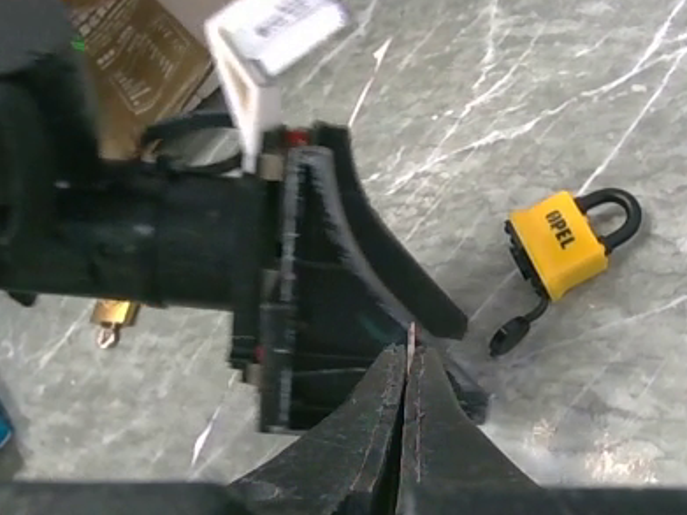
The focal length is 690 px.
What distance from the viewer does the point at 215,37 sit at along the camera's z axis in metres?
0.254

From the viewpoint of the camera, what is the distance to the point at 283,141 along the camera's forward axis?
0.919ft

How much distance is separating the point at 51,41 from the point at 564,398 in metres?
0.257

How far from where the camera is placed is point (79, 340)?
0.554 meters

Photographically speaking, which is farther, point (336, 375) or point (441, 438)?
point (336, 375)

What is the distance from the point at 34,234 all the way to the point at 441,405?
213 millimetres

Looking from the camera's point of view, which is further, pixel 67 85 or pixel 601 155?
pixel 601 155

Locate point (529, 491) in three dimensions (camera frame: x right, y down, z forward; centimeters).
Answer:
(0.9, 1.1, 3.3)

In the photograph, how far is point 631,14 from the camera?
1.332 feet

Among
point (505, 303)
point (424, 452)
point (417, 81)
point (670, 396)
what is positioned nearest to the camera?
point (424, 452)

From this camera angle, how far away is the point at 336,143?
1.086 ft

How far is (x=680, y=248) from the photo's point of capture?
324mm

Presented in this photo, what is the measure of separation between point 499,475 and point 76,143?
0.709 ft

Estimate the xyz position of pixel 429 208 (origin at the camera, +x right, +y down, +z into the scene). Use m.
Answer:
(0.053, -0.030, 0.424)

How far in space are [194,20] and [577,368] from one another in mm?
468

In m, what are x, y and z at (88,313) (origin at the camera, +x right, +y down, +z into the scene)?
(-0.195, 0.044, 0.563)

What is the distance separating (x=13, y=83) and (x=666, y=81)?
1.053ft

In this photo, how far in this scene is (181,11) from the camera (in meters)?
0.646

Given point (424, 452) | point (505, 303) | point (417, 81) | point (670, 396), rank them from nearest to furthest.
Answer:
point (424, 452) < point (670, 396) < point (505, 303) < point (417, 81)

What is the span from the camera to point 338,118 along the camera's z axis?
510mm

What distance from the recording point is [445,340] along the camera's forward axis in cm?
37.0

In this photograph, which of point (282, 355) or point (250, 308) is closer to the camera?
point (282, 355)

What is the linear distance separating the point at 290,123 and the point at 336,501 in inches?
19.11
